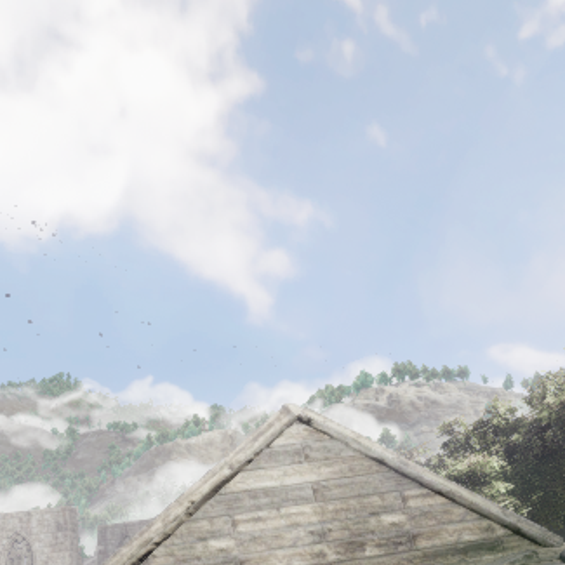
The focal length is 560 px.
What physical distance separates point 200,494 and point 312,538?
2.06 m

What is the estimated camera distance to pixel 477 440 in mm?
20449

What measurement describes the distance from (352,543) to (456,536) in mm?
1840

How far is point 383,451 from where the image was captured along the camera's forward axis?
31.2 feet

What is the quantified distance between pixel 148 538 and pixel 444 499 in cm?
513

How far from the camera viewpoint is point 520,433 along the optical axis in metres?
21.3

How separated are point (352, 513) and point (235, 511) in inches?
79.9

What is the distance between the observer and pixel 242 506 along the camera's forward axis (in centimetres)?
925

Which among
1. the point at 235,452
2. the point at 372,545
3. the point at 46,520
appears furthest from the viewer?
the point at 46,520

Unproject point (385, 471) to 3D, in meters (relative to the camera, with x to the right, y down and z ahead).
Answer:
(1.84, 3.47, 9.36)

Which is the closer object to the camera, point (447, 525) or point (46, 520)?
point (447, 525)

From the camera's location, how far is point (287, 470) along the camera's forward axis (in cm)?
948

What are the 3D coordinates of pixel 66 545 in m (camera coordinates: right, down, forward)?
(-13.74, 17.17, 34.74)

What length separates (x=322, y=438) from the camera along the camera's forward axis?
31.8 feet

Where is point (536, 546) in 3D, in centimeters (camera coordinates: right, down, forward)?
(443, 466, 861)

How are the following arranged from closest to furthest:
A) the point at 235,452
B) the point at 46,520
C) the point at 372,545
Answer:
the point at 372,545, the point at 235,452, the point at 46,520

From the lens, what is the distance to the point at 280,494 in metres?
9.30

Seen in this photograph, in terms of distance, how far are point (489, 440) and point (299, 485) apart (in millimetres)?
14065

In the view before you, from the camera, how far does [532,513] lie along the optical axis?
20.8 m

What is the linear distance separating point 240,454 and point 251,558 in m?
1.79

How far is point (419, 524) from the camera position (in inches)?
351

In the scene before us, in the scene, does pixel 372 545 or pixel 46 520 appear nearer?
pixel 372 545
